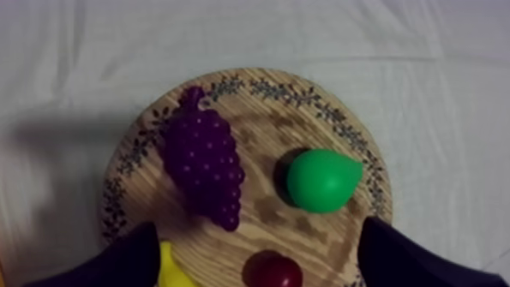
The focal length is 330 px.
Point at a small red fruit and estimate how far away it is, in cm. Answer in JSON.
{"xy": [275, 277], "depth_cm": 30.5}
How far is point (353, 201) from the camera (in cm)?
37.2
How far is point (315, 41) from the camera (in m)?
0.385
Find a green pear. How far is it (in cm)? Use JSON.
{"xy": [323, 179], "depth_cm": 30.9}
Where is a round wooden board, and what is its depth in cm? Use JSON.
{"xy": [264, 93], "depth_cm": 35.2}
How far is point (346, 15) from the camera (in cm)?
40.0
